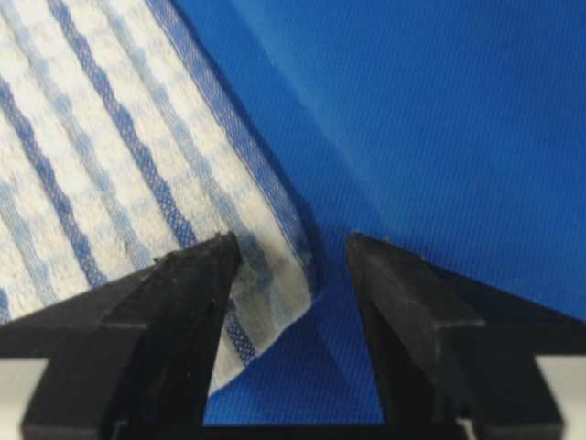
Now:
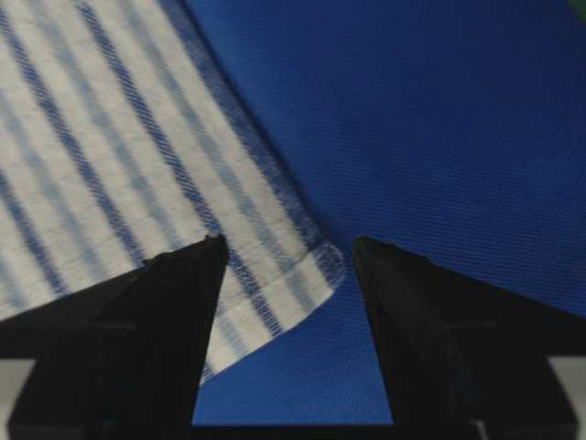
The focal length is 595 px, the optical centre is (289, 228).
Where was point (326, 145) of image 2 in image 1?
[394, 157]
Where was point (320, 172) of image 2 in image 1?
[387, 190]
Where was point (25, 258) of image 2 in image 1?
[29, 297]
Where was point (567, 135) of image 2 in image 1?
out of view
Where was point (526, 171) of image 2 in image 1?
out of view
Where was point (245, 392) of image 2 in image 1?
out of view
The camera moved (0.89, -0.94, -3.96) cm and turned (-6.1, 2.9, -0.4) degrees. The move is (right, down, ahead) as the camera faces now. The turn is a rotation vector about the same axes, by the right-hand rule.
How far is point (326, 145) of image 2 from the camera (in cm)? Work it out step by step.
Match in image 1: (394, 157)
Lens distortion: small
Without the rotation = (394, 157) rotated by (6.1, -2.9, 0.4) degrees = (366, 93)
Parallax in y = 93 - 145 = -52 px
Pixels from centre = 93 - 228 = -135 px
Depth = (focal length × move down - pixels from centre × move ahead) / parallax = (595 × (-0.94) - (-135) × (-3.96)) / (-52) = (-559.3 - 534.6) / (-52) = -1093.9 / (-52) = 21.0 cm
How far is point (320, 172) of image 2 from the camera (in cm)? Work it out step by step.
Match in image 1: (387, 190)
Lens distortion: small
Without the rotation = (387, 190) rotated by (6.1, -2.9, 0.4) degrees = (358, 127)
Parallax in y = 127 - 172 = -45 px
Pixels from centre = 127 - 228 = -101 px
Depth = (focal length × move down - pixels from centre × move ahead) / parallax = (595 × (-0.94) - (-101) × (-3.96)) / (-45) = (-559.3 - 399.96) / (-45) = -959.26 / (-45) = 21.3 cm
